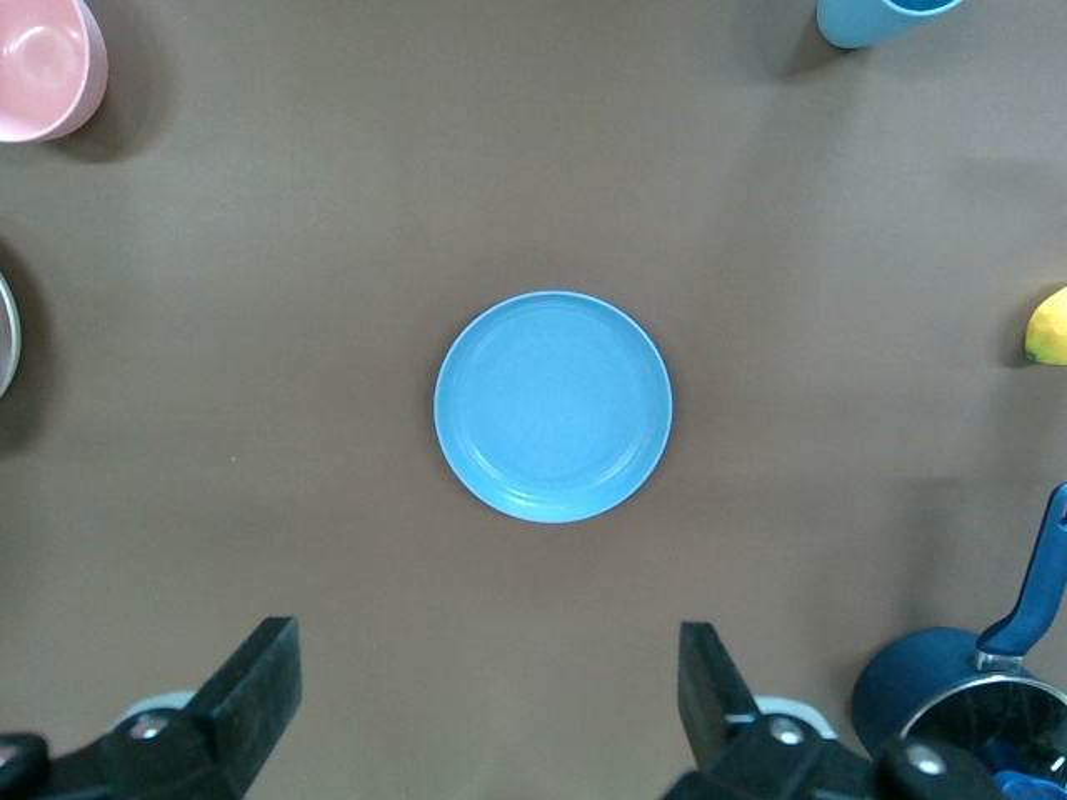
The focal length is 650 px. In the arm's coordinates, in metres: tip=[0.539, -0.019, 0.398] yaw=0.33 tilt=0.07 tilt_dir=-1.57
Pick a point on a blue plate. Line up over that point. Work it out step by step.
Blue plate: at (551, 405)
Going straight down, the gripper lands at: (531, 387)
Offset right in the picture ≈ 0.017 m
Offset up in the picture ≈ -0.016 m
Picture right, in the arm's axes = (cos(yaw), sin(yaw)) = (cos(0.33), sin(0.33)) = (0.946, 0.324)
Picture up, in the arm's axes = (-sin(yaw), cos(yaw)) = (-0.324, 0.946)
Move = offset right × picture right + offset up × picture up = 0.017 × (0.946, 0.324) + (-0.016) × (-0.324, 0.946) = (0.021, -0.010) m
New position = tip + move = (0.539, -0.019) + (0.021, -0.010) = (0.560, -0.029) m
Length of the move = √(0.021² + (-0.010)²) = 0.023 m
Lined up before the move (within 0.02 m)? 0.023 ≥ 0.02, so no
